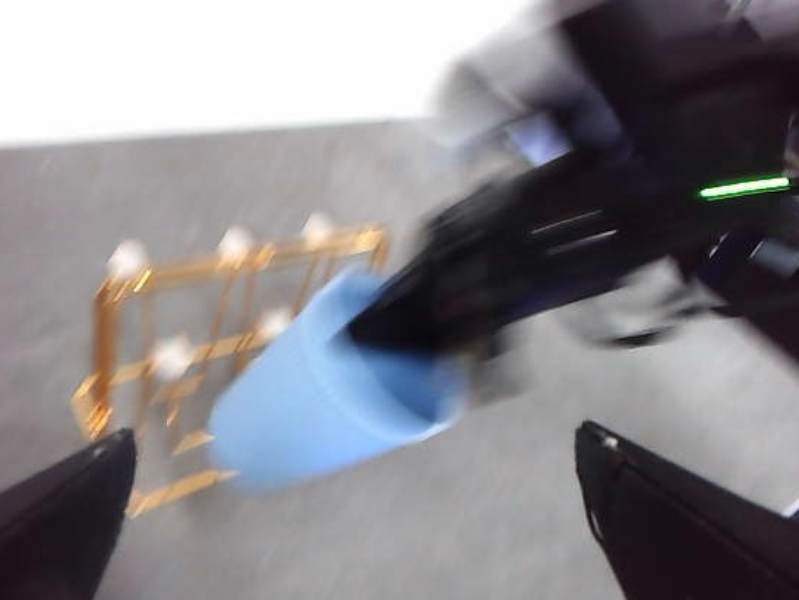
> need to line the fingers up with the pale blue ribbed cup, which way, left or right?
left
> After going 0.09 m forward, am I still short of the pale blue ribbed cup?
Yes.
